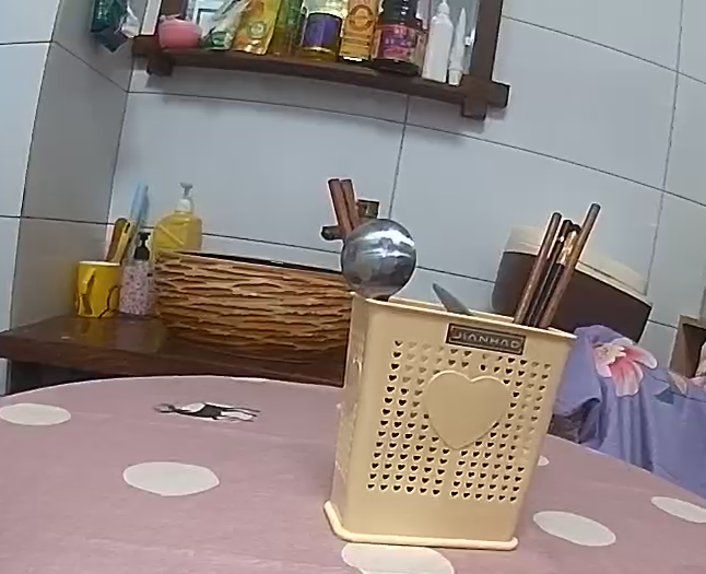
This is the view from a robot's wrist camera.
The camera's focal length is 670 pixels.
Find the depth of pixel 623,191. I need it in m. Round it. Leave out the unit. 1.41
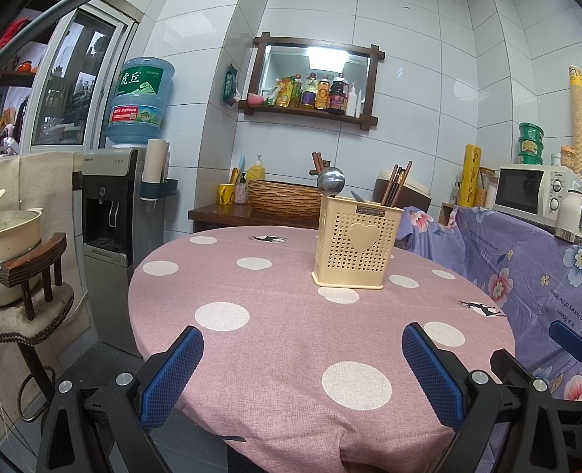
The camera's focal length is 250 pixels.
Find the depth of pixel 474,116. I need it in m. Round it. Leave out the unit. 1.15
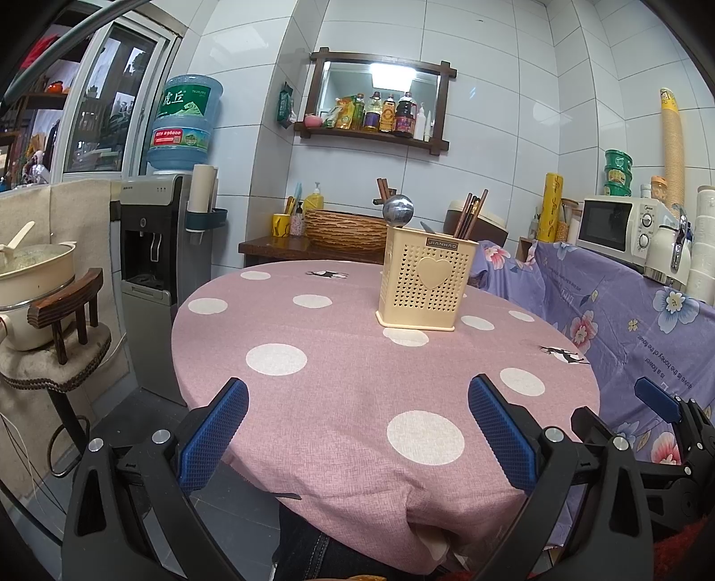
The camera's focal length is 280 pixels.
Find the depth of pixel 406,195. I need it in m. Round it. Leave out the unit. 1.29
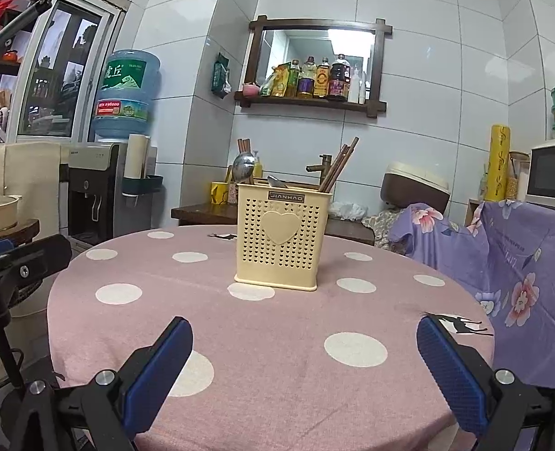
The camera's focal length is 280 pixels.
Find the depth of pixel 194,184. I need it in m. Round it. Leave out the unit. 1.23
